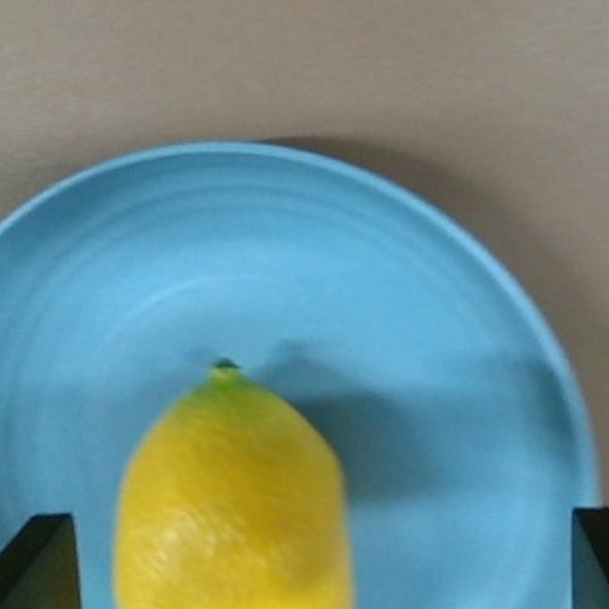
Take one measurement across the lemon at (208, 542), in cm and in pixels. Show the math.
Actual size ≈ 5.7 cm
Edges: (115, 542), (350, 542)
Apparent size = 350 − 115 = 235 px
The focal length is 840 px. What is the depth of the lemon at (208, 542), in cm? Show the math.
Depth = focal length × actual size ÷ apparent size = 840 × 5.7 ÷ 235 = 20.4 cm
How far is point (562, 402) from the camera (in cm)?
21.9
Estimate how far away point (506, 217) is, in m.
0.24
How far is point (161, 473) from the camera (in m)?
0.20
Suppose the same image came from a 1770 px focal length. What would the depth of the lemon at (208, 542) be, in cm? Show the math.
Depth = focal length × actual size ÷ apparent size = 1770 × 5.7 ÷ 235 = 42.9 cm
